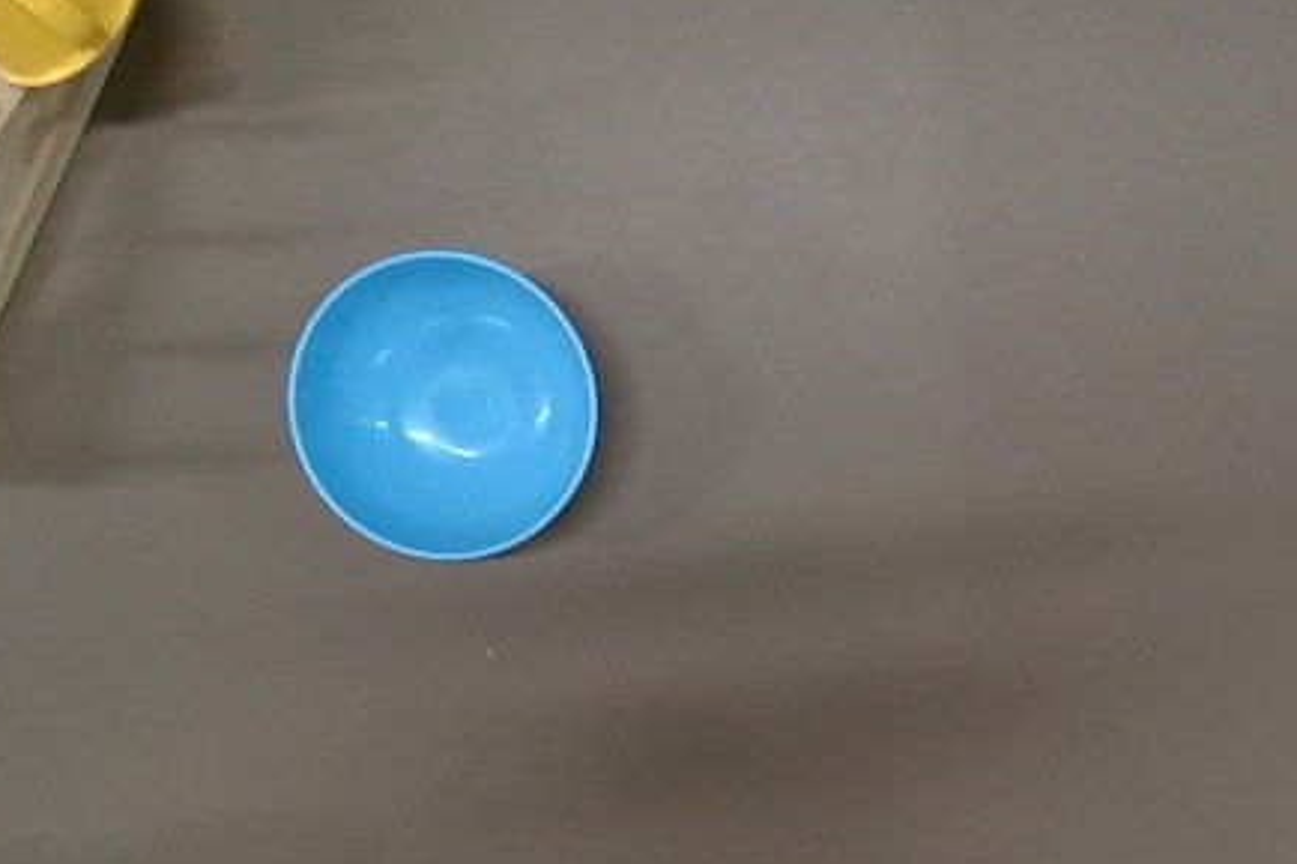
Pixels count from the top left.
### From this vantage point, how far off is the blue bowl? Round it.
0.54 metres

### i wonder if the blue bowl is wider than 0.1 metres
Answer yes or no.
Yes

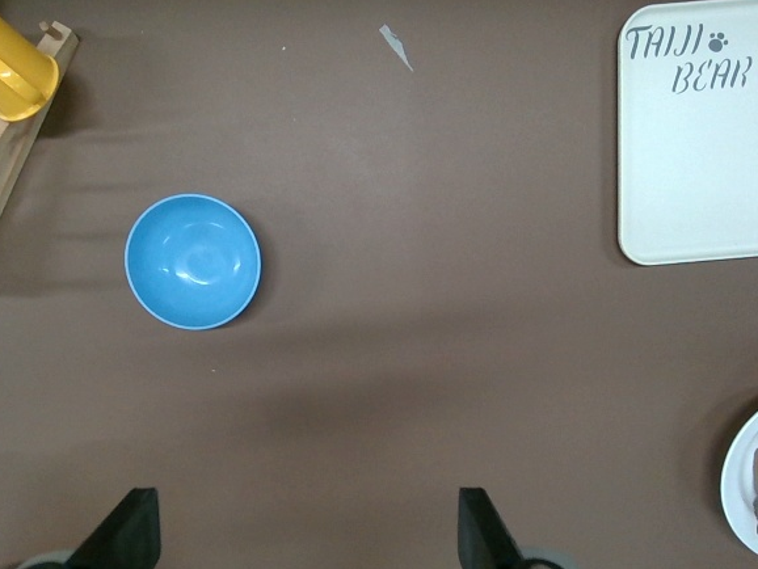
### From this vantage point, how far off is the blue bowl? Round it.
0.54 metres

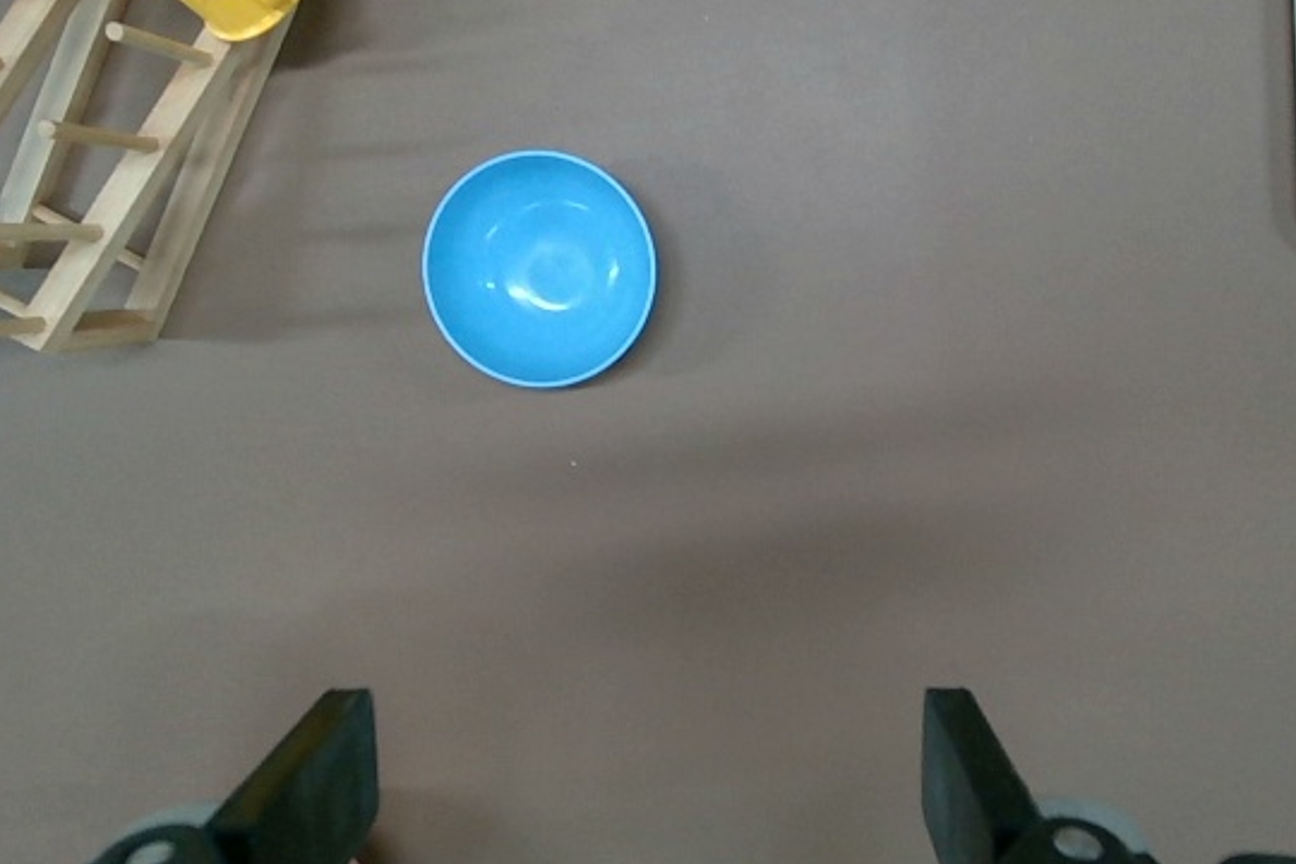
### From this vantage point, how far off is the blue bowl at <541, 250>? Round it.
0.57 metres

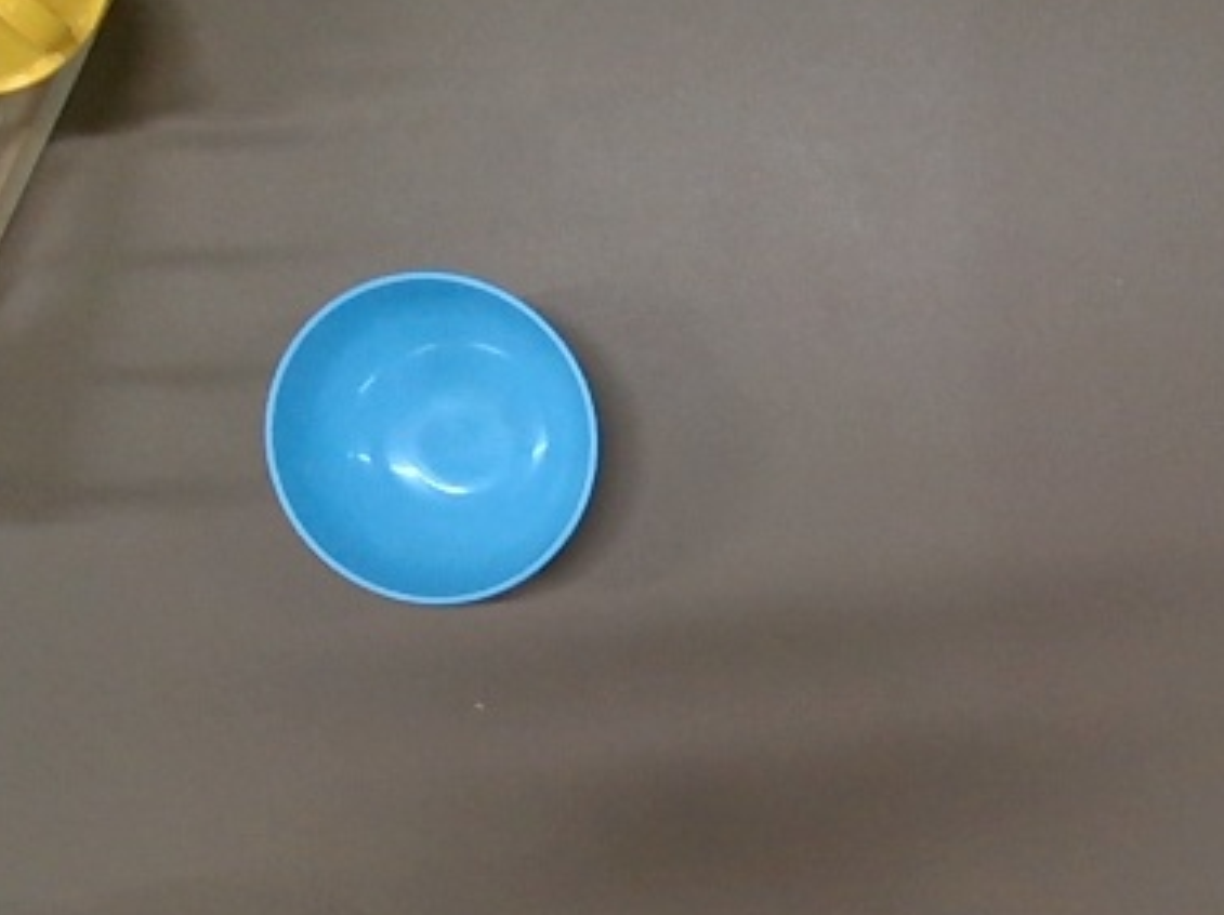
### From this vantage point, how far off is the blue bowl? Round it.
0.54 metres

